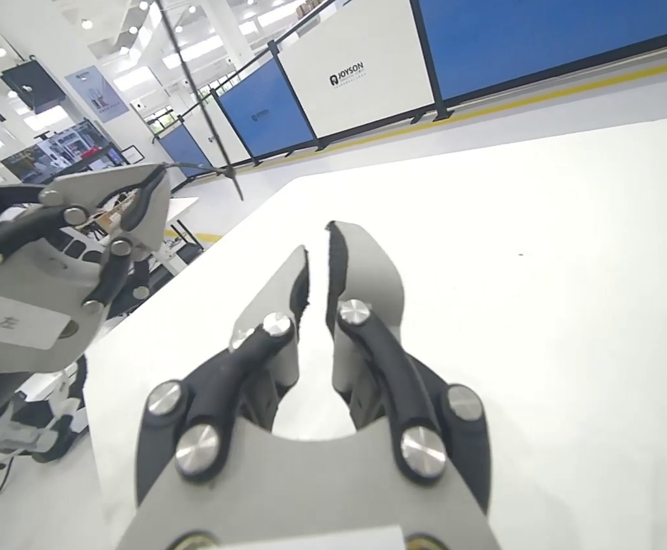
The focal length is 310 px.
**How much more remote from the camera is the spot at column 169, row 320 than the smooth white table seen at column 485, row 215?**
0.14 m

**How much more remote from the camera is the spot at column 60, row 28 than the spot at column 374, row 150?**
0.97 m

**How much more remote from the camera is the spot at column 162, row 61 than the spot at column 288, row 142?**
1.09 m

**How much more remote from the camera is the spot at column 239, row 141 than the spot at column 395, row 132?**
1.30 m

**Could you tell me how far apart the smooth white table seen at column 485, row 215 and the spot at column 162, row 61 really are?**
6.07 m

